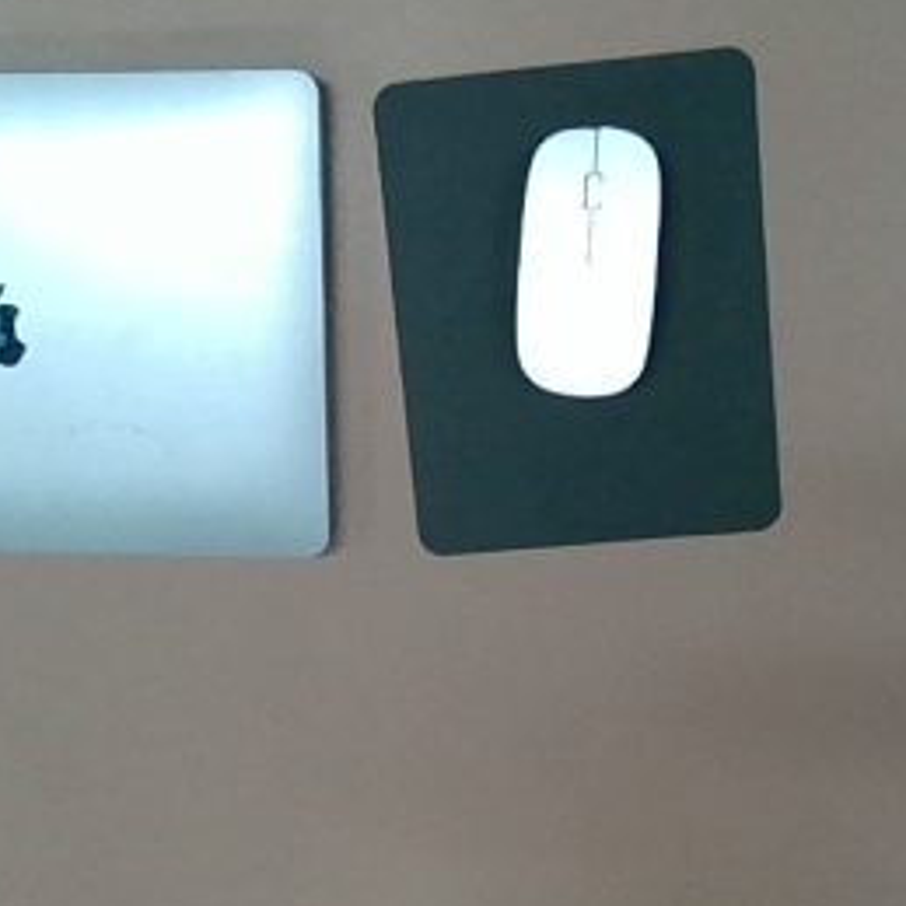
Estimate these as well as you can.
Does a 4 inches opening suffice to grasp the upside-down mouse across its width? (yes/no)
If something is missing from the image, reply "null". null
